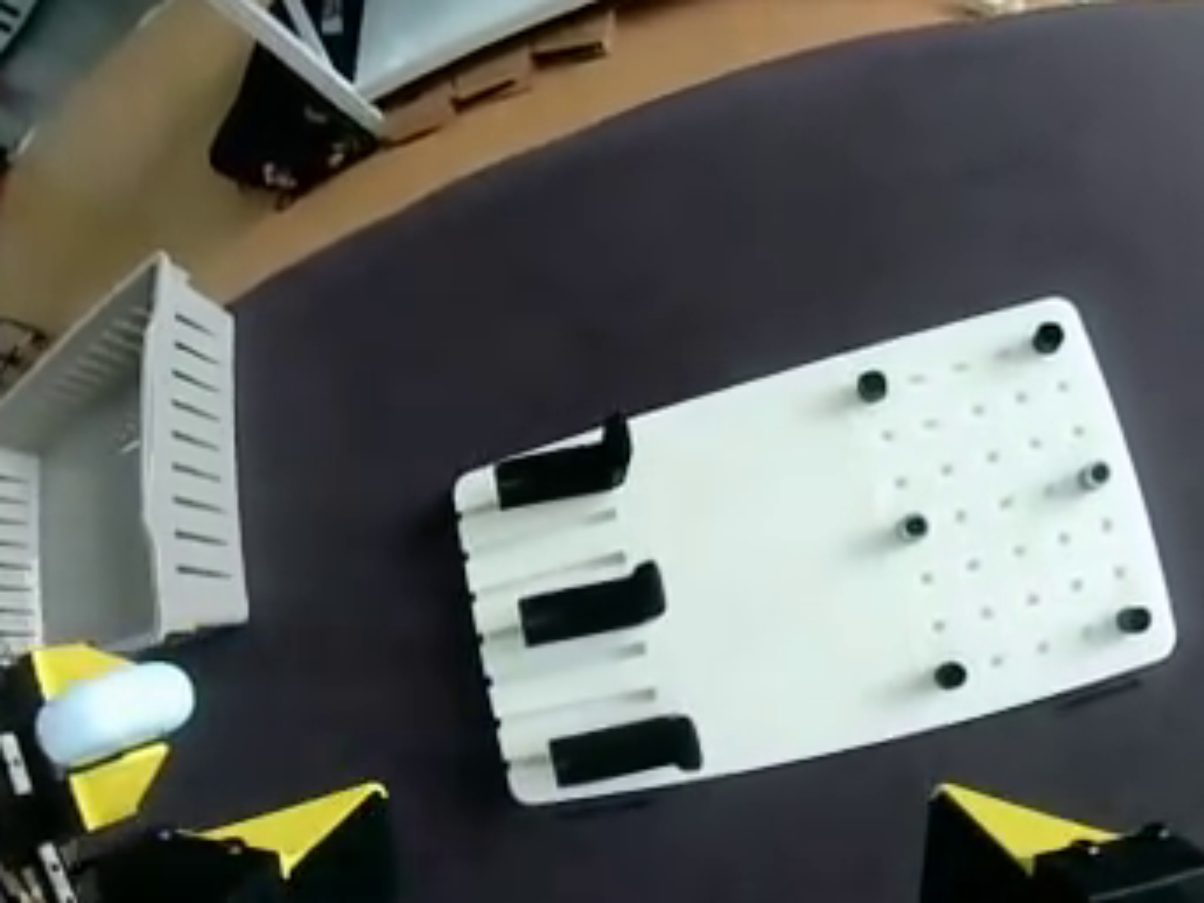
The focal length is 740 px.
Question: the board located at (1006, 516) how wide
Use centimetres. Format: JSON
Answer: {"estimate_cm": 15.8}

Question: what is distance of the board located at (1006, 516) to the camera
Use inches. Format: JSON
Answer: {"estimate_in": 11.0}

